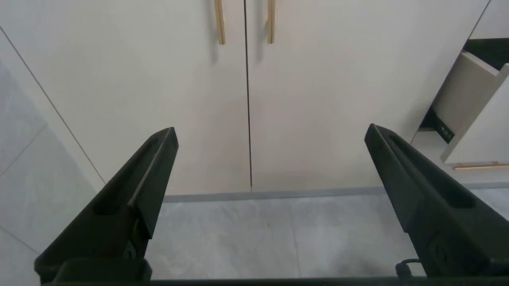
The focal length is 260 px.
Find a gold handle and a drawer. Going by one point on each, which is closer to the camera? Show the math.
Gold handle: at (271, 21), depth ≈ 39.3 cm
Drawer: at (471, 103), depth ≈ 47.0 cm
Comparison: 39.3 < 47.0
Closer to the camera: gold handle
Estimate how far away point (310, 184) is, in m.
0.724
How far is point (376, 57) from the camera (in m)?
0.470
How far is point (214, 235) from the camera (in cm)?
74.2
